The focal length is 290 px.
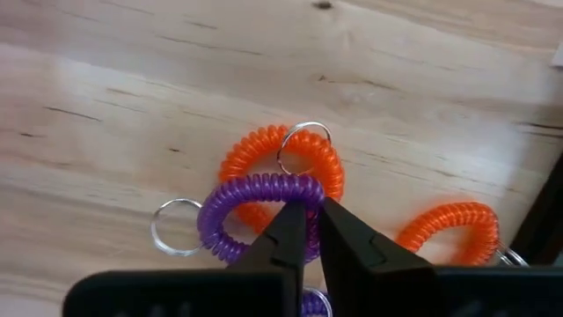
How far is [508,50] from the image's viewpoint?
0.120m

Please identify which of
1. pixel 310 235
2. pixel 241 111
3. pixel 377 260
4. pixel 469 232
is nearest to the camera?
pixel 377 260

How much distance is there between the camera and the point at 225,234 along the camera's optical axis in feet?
0.421

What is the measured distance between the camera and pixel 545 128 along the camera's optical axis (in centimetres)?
13.1

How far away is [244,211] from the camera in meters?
0.128

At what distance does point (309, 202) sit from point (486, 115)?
9.3 centimetres

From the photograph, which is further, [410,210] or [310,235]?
[410,210]

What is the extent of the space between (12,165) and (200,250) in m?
0.094

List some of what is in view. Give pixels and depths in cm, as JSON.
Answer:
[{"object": "purple keychain", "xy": [255, 189], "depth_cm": 11.3}]

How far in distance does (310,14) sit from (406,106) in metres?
0.057

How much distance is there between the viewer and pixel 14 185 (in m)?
0.134

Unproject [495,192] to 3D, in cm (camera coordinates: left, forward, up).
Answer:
(-10.5, 14.0, -1.6)

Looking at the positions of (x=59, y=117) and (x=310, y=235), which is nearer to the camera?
(x=310, y=235)

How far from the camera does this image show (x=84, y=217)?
0.141 metres

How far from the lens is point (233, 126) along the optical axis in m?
0.126

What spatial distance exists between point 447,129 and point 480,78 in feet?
0.082

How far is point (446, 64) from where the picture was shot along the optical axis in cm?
12.0

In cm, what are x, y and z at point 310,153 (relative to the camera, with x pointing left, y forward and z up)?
(-1.1, 12.2, 0.3)
